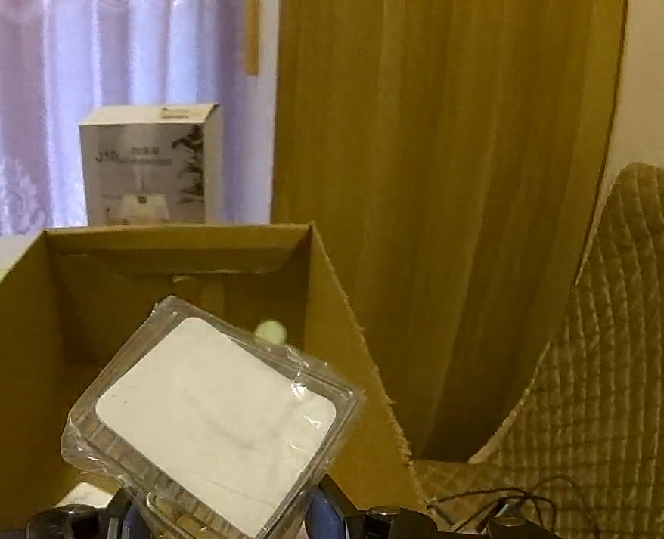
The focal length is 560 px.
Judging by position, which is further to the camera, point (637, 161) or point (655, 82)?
point (637, 161)

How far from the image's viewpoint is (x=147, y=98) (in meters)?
1.421

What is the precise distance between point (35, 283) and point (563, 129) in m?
0.719

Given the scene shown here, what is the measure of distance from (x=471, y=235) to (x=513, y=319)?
0.174 metres

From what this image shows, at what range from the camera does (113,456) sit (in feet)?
0.377

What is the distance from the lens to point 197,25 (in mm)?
1351

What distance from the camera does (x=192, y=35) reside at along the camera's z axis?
1361 mm

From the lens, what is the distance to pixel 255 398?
0.139 metres

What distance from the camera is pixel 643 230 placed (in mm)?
640

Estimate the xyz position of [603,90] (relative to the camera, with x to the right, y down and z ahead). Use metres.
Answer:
(0.413, -0.275, 0.751)

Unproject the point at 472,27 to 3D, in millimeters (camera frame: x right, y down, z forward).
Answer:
(195, -322, 691)

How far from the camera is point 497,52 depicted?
2.327 ft

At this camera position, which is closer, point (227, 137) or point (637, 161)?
point (637, 161)

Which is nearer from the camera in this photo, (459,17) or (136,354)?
(136,354)

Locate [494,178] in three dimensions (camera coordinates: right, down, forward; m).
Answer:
(0.235, -0.133, 0.785)

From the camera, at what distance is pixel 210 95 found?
4.749ft

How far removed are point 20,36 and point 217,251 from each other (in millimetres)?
1312

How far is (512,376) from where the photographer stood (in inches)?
37.09

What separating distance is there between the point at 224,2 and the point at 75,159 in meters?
0.607

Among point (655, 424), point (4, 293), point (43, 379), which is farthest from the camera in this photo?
point (655, 424)

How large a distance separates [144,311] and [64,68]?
48.87 inches

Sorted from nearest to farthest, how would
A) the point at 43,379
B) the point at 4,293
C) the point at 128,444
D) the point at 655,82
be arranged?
the point at 128,444 < the point at 4,293 < the point at 43,379 < the point at 655,82

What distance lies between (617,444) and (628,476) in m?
0.048
